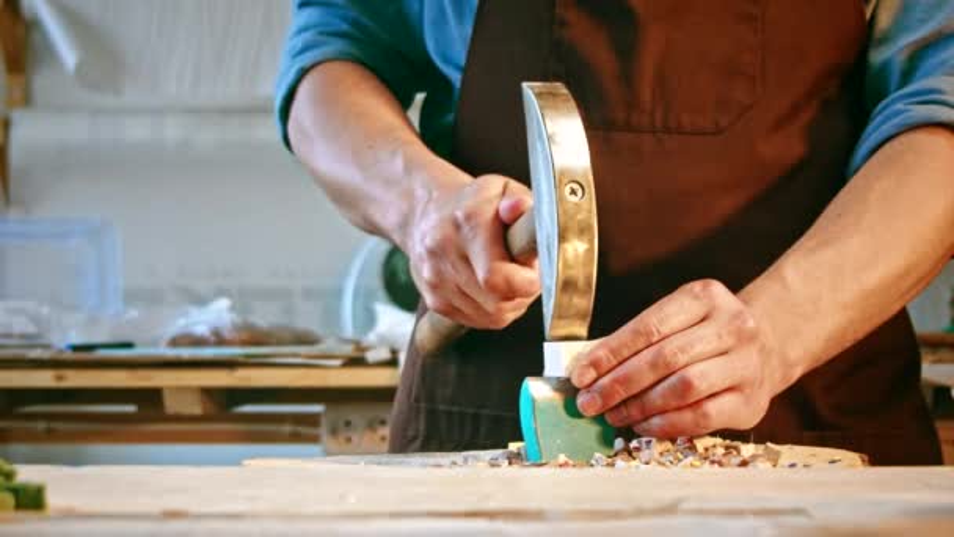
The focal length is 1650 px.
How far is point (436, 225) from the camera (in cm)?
142.7
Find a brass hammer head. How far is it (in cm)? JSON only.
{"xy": [560, 208], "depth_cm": 117.5}
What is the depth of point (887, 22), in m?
1.596
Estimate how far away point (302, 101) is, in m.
1.708
